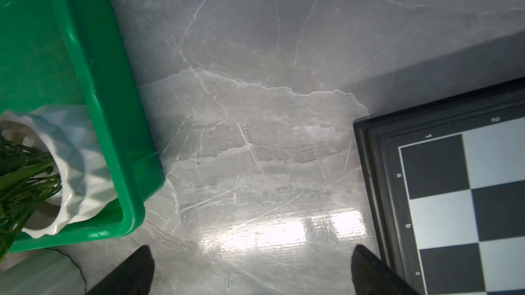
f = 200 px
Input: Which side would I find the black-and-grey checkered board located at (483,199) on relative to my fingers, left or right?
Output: The black-and-grey checkered board located at (483,199)? right.
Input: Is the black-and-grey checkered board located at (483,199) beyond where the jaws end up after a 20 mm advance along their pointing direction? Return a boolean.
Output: true
